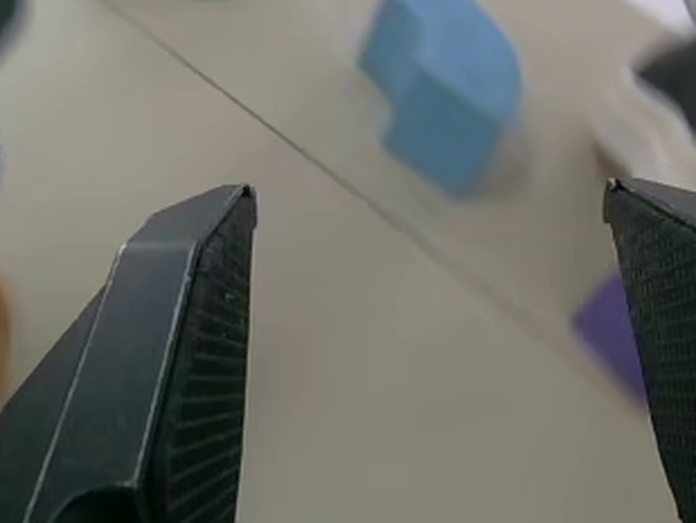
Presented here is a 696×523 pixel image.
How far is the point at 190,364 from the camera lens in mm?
69

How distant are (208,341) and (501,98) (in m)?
0.350

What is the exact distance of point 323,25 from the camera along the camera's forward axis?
0.486 m

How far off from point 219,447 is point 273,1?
17.38 inches

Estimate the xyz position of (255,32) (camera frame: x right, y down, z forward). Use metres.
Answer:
(-0.049, -0.121, 0.460)

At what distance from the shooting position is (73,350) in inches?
2.69

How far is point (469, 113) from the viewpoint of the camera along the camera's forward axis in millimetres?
395

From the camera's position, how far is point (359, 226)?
0.386 metres

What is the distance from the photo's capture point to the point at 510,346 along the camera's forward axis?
0.366 meters

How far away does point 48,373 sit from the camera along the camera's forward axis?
6.7cm

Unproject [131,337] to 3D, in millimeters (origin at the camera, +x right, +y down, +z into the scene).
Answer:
(-16, 6, 69)

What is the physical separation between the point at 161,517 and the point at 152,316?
0.015 m

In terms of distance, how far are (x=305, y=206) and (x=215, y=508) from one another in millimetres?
311

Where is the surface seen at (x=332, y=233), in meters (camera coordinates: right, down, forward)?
(-0.007, -0.013, 0.378)

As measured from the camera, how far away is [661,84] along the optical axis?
0.352m

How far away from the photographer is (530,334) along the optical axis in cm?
37.4

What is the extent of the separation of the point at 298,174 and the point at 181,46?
0.097 metres
